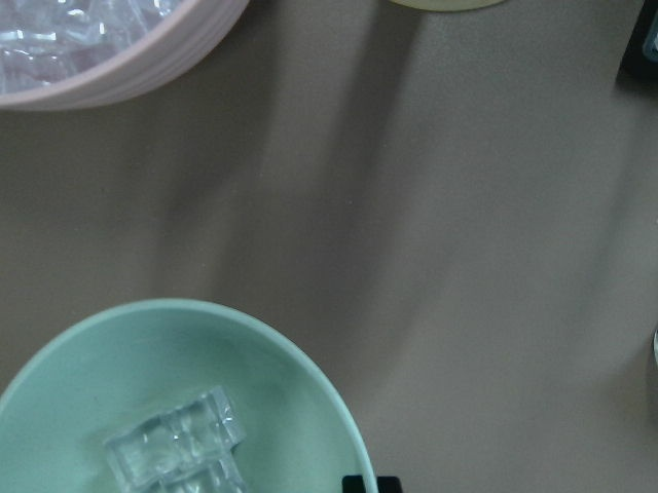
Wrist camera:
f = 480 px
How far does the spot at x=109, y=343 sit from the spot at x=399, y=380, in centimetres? 14.0 cm
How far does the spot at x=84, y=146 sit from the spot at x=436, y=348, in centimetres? 21.3 cm
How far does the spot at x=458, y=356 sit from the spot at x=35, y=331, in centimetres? 22.7 cm
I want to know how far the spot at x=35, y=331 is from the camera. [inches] 10.2 in
